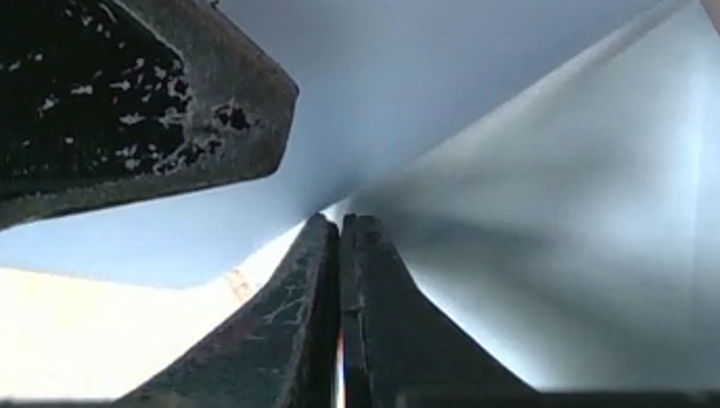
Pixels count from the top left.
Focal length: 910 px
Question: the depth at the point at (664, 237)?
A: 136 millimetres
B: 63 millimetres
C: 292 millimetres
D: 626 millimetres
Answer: A

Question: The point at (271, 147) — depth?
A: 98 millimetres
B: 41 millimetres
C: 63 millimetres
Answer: A

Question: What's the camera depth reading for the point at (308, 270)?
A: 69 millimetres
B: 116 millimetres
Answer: B

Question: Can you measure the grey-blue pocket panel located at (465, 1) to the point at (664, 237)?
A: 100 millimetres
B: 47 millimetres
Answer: B

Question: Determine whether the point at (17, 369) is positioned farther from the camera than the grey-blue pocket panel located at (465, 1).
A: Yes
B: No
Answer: A

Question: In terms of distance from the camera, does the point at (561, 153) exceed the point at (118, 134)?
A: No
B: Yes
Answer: B

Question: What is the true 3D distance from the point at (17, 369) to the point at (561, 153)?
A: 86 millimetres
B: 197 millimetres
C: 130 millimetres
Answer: C

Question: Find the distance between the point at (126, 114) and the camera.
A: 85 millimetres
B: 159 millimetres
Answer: A

